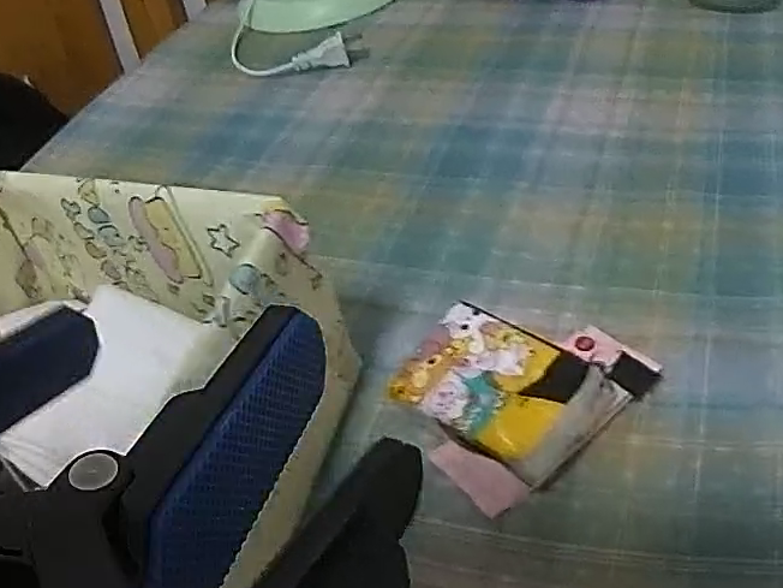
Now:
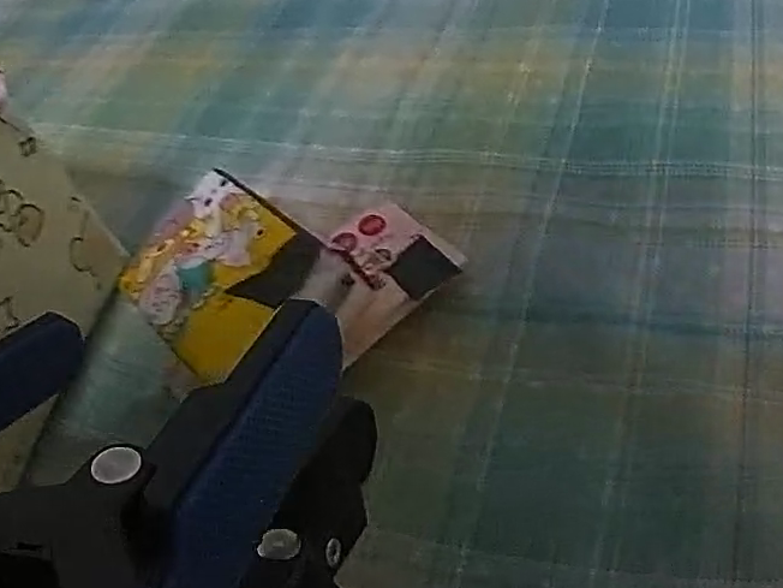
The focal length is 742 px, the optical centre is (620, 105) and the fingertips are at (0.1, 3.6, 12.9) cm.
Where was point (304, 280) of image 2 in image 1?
[579, 386]
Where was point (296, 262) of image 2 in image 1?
[568, 374]
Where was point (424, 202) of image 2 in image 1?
[615, 326]
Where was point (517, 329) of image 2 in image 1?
[702, 414]
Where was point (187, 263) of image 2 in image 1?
[467, 374]
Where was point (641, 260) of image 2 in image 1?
[779, 366]
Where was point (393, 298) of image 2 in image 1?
[620, 396]
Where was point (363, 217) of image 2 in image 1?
[576, 337]
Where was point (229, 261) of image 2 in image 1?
[505, 372]
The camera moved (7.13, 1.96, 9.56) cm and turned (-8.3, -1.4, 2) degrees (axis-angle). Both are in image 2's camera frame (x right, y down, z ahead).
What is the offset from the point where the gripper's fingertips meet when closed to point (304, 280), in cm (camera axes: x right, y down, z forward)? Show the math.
In image 1: (579, 386)
Lens distortion: too large to triangulate
Estimated depth ≈ 16.4 cm
Right of the camera ≈ -7.6 cm
Down from the camera ≈ 4.2 cm
From the fingertips = (right, down, depth) - fingertips = (-7.6, 4.2, 16.4) - (0.1, 3.6, 12.9) = (-7.7, 0.6, 3.5) cm
Would closing now pinch that exact spot? no
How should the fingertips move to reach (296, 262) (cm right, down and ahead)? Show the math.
In image 1: (568, 374)
Lens distortion: too large to triangulate
Estimated depth ≈ 16.9 cm
Right of the camera ≈ -8.1 cm
Down from the camera ≈ 3.9 cm
From the fingertips = (right, down, depth) - fingertips = (-8.1, 3.9, 16.9) - (0.1, 3.6, 12.9) = (-8.2, 0.3, 4.0) cm
Would closing now pinch that exact spot? no
